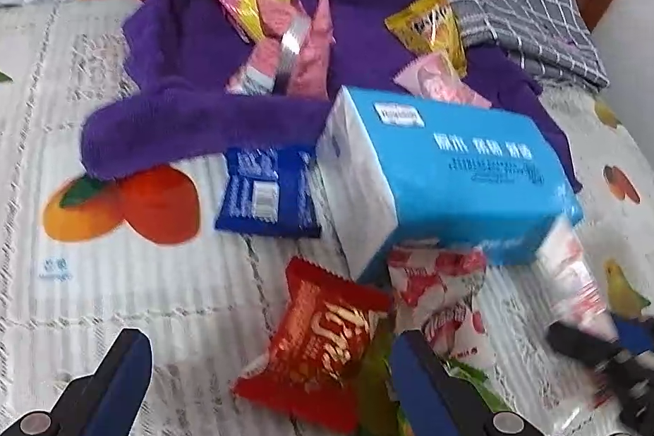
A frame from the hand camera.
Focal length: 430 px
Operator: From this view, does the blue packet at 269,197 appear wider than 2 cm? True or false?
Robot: True
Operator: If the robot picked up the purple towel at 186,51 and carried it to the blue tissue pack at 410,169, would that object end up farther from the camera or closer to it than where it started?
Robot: closer
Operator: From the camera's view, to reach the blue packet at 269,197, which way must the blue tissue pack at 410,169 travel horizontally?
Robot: left
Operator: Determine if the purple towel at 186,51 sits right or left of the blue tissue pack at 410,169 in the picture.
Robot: left
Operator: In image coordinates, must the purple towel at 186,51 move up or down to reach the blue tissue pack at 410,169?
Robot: down
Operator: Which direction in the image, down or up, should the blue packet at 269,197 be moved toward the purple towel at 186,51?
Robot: up
